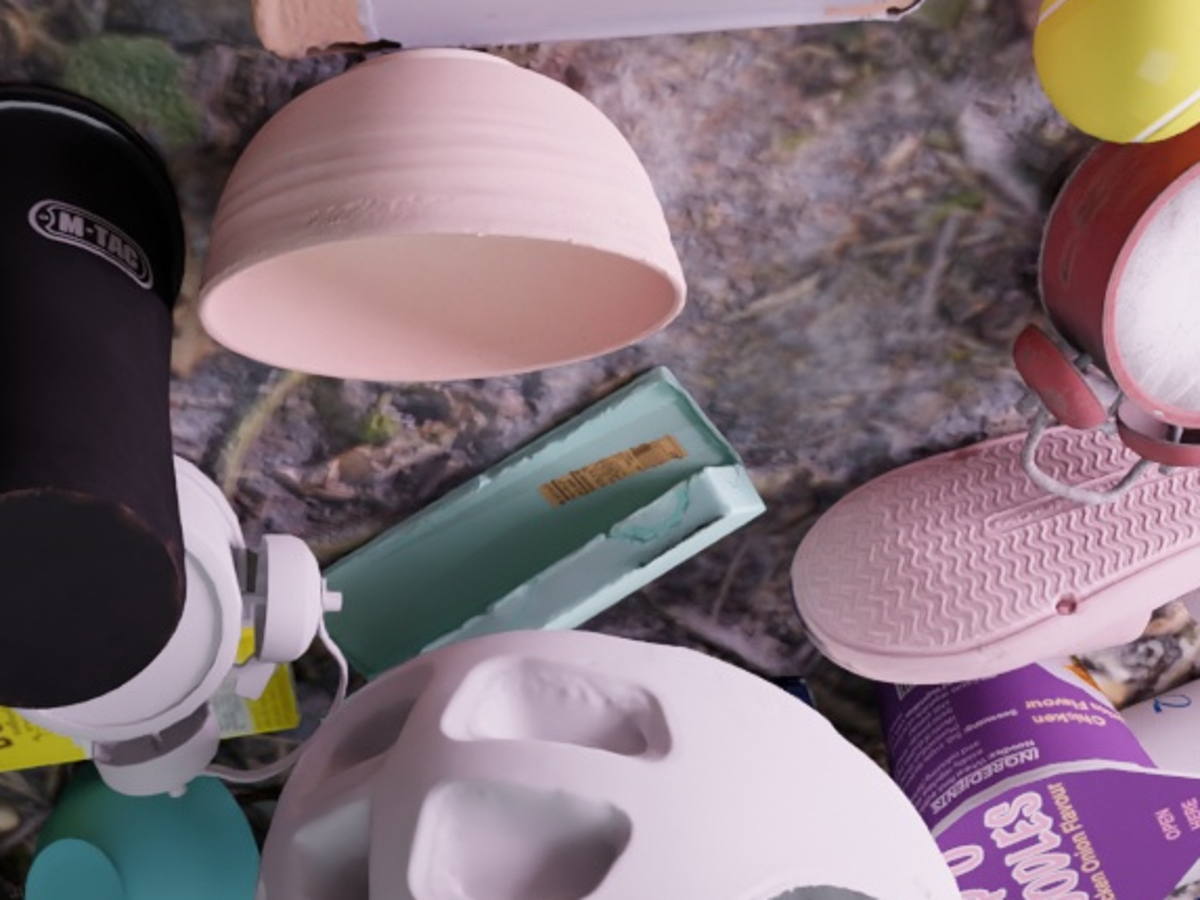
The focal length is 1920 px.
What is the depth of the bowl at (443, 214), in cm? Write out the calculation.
Endpoints: (203, 272), (684, 272)
Real span ≈ 15.1 cm
Apparent span = 684 − 203 = 481 px
Depth = focal length × real span ÷ apparent span = 1920 × 15.1 ÷ 481 = 60.3 cm
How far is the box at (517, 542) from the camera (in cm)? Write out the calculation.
Endpoints: (350, 658), (721, 431)
Real span ≈ 17.2 cm
Apparent span = √((721 − 350)² + (658 − 431)²) = 435 px
Depth = focal length × real span ÷ apparent span = 1920 × 17.2 ÷ 435 = 75.9 cm
